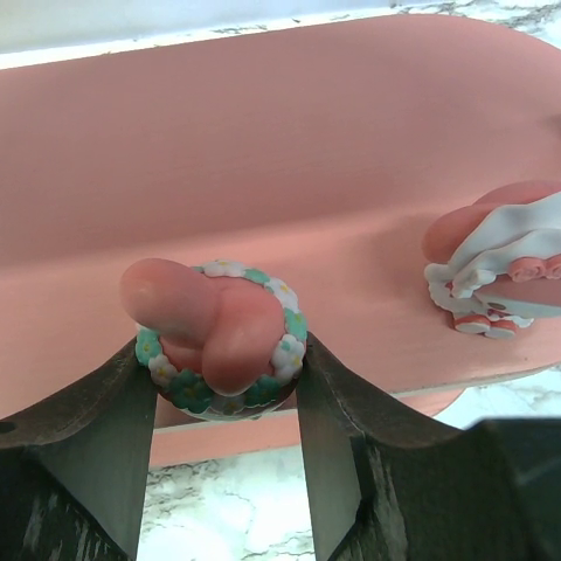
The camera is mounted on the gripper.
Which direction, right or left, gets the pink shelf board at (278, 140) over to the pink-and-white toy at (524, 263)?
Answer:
right
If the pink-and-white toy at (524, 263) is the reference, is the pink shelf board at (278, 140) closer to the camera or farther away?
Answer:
farther
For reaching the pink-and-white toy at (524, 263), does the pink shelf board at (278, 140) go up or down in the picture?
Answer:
down
